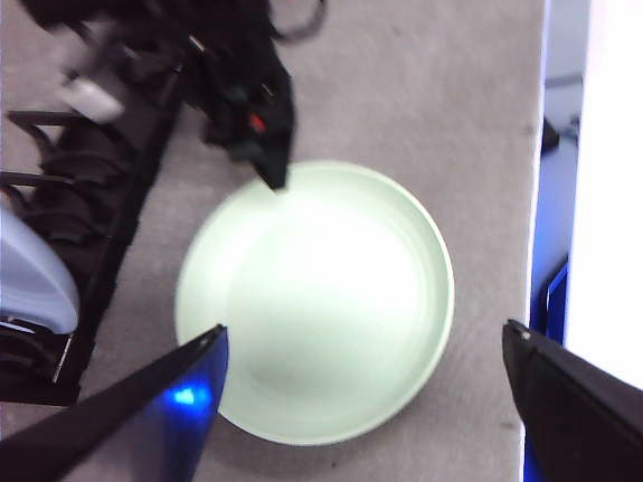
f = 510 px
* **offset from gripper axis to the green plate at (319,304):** 1.4 in left, 4.2 in down.
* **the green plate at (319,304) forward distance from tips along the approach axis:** 8.5 in.
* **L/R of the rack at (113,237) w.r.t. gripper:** Left.
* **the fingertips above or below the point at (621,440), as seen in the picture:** Above.
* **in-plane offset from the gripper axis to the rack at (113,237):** 8.5 in left, 3.2 in down.
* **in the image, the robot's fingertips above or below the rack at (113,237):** Below.
